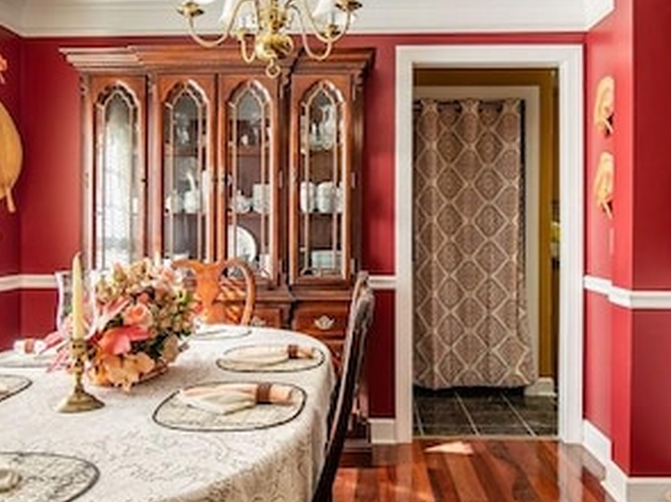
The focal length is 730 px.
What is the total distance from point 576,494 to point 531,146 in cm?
266

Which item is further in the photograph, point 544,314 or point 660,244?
point 544,314

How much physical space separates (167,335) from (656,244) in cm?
223

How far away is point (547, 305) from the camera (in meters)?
5.30

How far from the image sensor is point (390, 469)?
11.7ft

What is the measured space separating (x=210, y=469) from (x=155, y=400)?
0.51 m

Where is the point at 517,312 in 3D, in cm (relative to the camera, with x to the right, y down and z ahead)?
(129, 44, 520)

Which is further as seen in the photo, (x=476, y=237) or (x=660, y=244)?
(x=476, y=237)

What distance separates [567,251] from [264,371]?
2.45 metres

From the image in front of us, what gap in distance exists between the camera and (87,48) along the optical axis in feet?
12.9

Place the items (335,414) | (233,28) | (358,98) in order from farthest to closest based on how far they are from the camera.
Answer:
(358,98), (233,28), (335,414)

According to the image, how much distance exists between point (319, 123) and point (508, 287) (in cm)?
213

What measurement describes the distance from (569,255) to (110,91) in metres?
2.61

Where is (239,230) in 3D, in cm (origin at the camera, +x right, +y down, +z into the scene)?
(-50, -11, 382)

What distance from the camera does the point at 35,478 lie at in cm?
120

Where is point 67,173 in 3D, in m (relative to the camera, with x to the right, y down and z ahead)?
(-1.51, -0.44, 4.06)

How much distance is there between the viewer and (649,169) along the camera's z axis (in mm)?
3119

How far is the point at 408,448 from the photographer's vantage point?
3881 mm

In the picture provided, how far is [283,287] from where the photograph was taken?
12.2 feet

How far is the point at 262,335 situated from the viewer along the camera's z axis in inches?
105

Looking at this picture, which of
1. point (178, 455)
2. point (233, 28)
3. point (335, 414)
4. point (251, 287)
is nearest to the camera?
point (178, 455)

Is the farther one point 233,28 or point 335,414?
point 233,28

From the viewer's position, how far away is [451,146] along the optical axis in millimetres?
5180
